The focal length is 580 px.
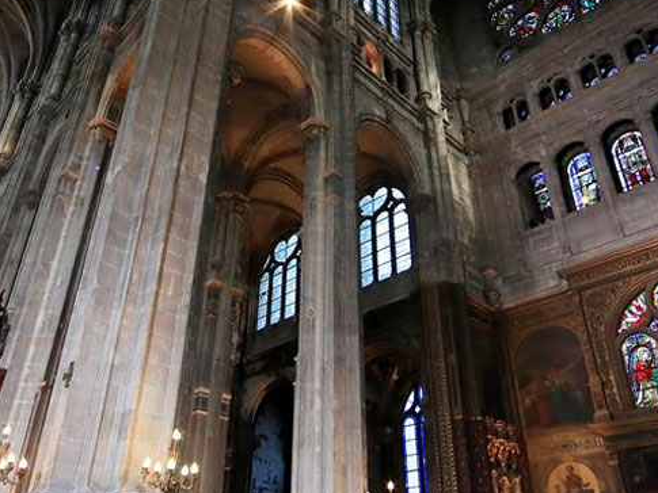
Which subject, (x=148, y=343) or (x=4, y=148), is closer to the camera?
(x=148, y=343)

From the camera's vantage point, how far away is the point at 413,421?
57.7 ft

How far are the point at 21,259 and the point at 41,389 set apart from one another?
16.5 feet

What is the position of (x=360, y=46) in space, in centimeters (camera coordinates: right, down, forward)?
(83, -572, 1638)

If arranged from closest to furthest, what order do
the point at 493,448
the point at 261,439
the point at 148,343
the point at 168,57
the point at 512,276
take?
the point at 148,343 < the point at 168,57 < the point at 493,448 < the point at 512,276 < the point at 261,439

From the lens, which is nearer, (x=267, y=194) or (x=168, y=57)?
(x=168, y=57)

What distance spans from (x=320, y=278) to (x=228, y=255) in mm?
5601

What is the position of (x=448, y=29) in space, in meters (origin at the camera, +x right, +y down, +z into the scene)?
(4.51, -8.39, 22.29)

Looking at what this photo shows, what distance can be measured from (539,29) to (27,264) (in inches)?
667

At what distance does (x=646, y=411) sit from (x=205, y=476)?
960 centimetres

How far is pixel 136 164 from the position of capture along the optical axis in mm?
8609

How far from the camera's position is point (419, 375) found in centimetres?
1586

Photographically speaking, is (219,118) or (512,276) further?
(512,276)

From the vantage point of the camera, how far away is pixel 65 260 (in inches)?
430

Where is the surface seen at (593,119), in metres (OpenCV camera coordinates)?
(7.19, -3.49, 16.19)

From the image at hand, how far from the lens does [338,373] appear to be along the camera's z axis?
10.1 meters

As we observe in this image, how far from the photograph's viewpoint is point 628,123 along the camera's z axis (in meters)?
15.8

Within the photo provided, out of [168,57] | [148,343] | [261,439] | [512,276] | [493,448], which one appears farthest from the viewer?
[261,439]

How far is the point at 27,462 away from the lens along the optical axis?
871cm

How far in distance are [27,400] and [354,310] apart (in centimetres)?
605

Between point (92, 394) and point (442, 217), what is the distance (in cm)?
1063

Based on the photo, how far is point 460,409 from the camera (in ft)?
41.6

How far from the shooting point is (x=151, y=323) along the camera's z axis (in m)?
7.49
